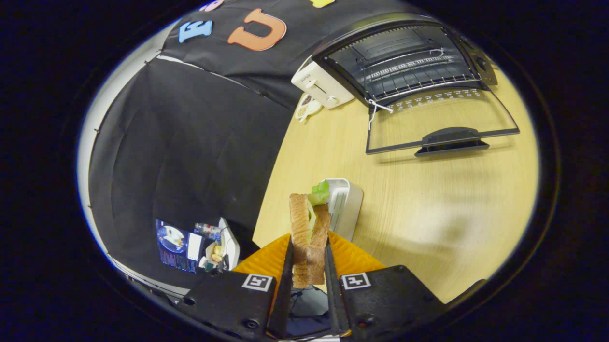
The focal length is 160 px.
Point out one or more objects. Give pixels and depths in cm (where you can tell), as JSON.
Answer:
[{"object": "black toaster oven", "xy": [406, 60]}, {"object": "pale wooden worktop", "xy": [431, 203], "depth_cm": 15.5}]

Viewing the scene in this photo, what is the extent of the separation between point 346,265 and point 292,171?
410 millimetres

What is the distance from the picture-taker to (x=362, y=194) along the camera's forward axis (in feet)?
0.83

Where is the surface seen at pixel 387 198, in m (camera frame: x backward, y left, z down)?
(-0.215, -0.126, 0.048)

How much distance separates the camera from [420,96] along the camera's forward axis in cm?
21.0

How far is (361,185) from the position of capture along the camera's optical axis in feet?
0.87

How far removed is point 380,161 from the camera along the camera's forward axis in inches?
9.93

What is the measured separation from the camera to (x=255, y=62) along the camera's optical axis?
2.066 ft

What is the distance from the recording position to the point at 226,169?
2.803 feet

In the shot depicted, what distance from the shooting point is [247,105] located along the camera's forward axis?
0.85 metres

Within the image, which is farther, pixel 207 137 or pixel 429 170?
pixel 207 137

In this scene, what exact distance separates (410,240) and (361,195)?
118mm

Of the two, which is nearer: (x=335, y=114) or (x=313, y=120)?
(x=335, y=114)

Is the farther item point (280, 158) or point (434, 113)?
point (280, 158)

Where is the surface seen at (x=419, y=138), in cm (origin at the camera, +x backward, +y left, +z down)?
(-20.1, -18.5, -6.3)

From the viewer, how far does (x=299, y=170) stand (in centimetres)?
45.4

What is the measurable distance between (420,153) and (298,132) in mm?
459

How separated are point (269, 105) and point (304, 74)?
0.68 metres
